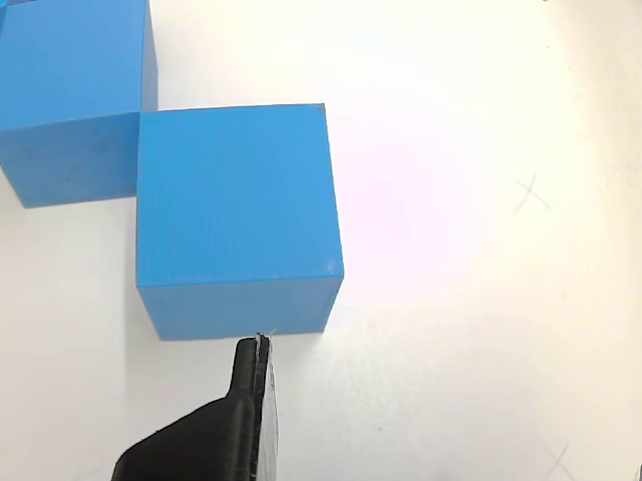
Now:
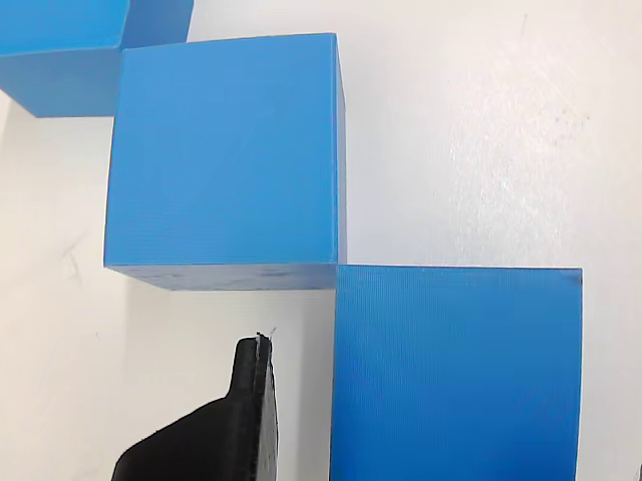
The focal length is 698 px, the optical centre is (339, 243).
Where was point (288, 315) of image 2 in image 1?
[120, 217]
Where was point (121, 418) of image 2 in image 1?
out of view
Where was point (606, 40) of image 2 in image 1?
[368, 19]
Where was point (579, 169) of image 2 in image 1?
[345, 105]
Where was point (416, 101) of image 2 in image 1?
[217, 67]
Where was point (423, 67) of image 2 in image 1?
[222, 45]
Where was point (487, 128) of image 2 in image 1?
[270, 82]
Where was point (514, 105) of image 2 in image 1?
[291, 66]
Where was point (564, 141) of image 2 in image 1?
[332, 87]
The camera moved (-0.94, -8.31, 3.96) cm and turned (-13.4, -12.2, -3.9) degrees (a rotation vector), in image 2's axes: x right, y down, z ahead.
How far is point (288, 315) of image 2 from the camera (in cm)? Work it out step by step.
In image 1: (120, 217)
Lens distortion: too large to triangulate
Estimated depth ~ 18.3 cm
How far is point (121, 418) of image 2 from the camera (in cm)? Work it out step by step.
In image 1: out of view, so can't triangulate
Estimated depth ~ 18.0 cm
